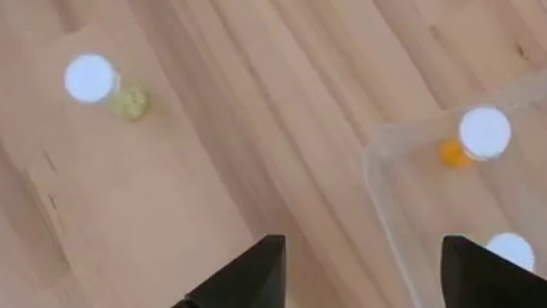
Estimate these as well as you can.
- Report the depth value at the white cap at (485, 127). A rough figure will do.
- 261 mm
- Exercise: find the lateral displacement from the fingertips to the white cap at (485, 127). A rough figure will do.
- 73 mm right
